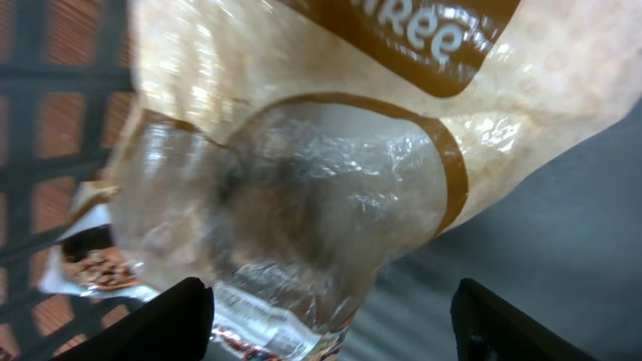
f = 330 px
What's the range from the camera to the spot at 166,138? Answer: approximately 117 mm
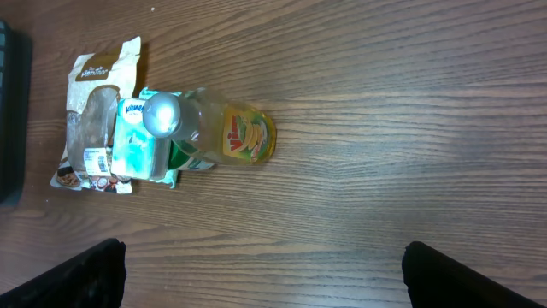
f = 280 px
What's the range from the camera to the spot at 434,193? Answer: approximately 261 mm
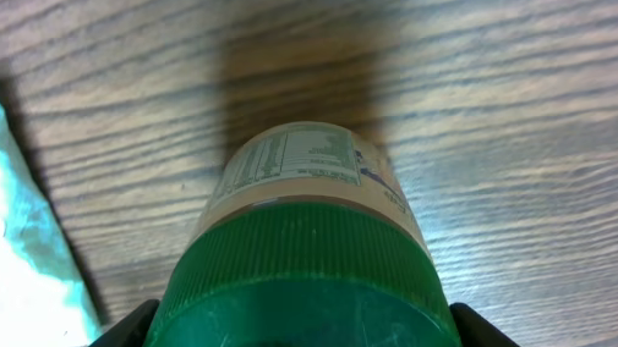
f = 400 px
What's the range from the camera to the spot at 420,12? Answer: approximately 125 mm
